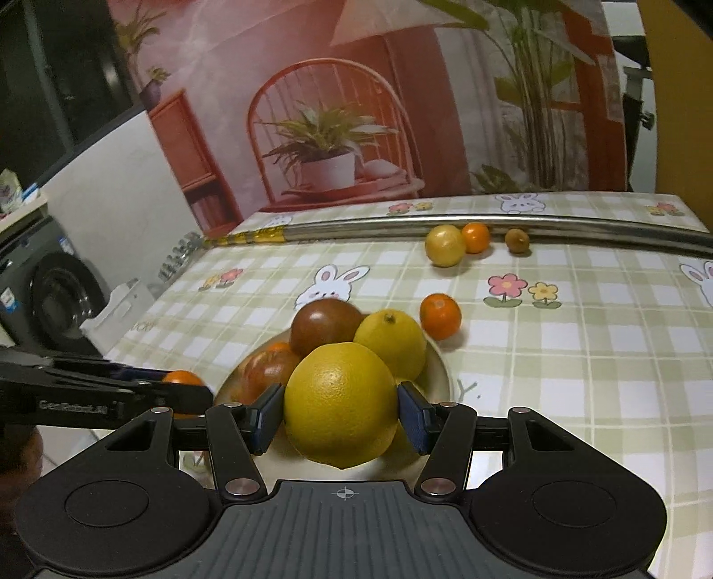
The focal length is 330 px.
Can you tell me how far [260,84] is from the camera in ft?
2.10

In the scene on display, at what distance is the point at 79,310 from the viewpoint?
1169mm

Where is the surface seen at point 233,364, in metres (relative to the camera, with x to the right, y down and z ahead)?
(-0.116, 0.056, 0.339)

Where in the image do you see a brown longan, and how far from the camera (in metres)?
(517, 241), 0.324 metres

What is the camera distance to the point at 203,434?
8.6 centimetres

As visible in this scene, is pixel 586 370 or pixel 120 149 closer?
pixel 586 370

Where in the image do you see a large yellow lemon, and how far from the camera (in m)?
(341,402), 0.113 m

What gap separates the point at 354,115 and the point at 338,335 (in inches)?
23.57

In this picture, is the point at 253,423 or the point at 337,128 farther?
the point at 337,128

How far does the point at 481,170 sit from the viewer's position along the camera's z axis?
0.64 metres

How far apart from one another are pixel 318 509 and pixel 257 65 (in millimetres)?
848

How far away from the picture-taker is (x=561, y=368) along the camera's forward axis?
8.34 inches

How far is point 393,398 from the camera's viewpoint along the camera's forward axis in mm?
124

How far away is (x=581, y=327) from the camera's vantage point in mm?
230

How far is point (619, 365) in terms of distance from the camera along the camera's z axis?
18.8 cm

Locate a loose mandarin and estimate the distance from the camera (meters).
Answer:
(440, 316), 0.260 meters

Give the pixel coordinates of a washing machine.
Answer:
[54,289]

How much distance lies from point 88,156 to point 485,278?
5.170ft

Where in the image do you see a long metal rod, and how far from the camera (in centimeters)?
(490, 224), 36.0 centimeters

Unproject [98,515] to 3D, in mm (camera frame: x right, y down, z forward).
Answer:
(-43, 36, 39)

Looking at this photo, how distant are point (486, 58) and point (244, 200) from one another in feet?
2.38

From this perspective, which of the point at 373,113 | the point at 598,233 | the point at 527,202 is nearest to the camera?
the point at 598,233

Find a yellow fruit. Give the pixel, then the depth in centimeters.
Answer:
[445, 245], 33.5 centimeters
